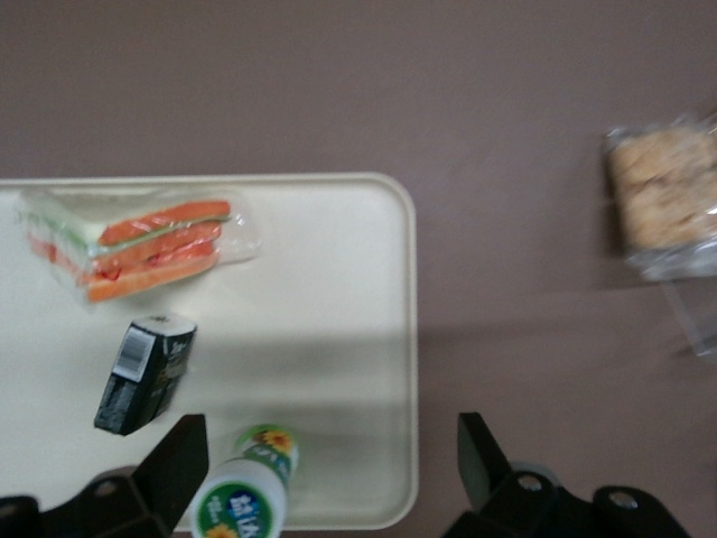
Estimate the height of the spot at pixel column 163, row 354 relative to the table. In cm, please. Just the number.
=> 4.9
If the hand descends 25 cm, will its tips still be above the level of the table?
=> Nope.
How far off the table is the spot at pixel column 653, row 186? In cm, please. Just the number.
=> 3.3
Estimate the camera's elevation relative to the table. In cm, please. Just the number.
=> 33.2
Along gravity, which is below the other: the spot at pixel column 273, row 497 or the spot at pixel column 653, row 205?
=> spot at pixel column 653, row 205
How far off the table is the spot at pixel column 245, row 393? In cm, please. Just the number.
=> 0.0
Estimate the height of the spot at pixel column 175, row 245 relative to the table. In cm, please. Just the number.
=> 5.2
